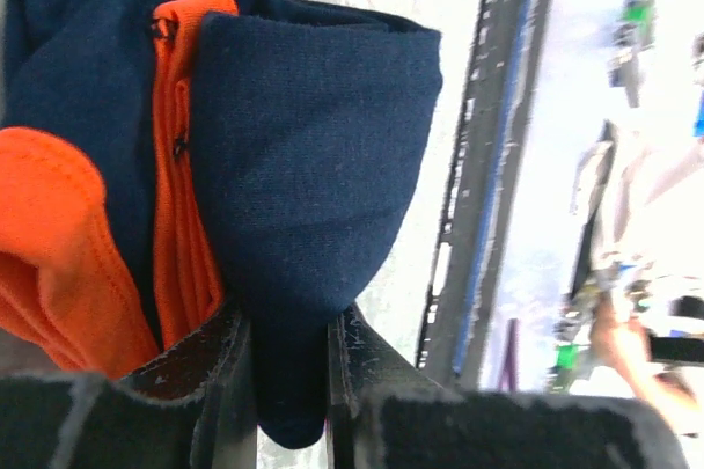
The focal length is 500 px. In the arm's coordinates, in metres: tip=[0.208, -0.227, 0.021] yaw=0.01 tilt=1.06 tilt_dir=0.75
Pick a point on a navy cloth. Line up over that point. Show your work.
Navy cloth: pixel (316, 78)
Spot straight below the gripper: (258, 278)
Offset right in the picture ≈ -0.029 m, ignoring height (the point only appears right of the landing spot because of the viewpoint)
Offset up in the picture ≈ 0.059 m
Picture right, in the arm's axes = (cos(yaw), sin(yaw)) = (cos(0.01), sin(0.01)) = (1.000, 0.010)
Picture up, in the arm's axes = (-sin(yaw), cos(yaw)) = (-0.010, 1.000)
Move = offset right · picture right + offset up · picture up = -0.029 · (1.000, 0.010) + 0.059 · (-0.010, 1.000) = (-0.030, 0.059) m
Target = tip + move = (0.208, -0.227) + (-0.030, 0.059) = (0.178, -0.168) m
Distance to move = √((-0.030)² + 0.059²) = 0.066 m
Lined up to begin with (within 0.02 m)? 0.066 ≥ 0.02, so no
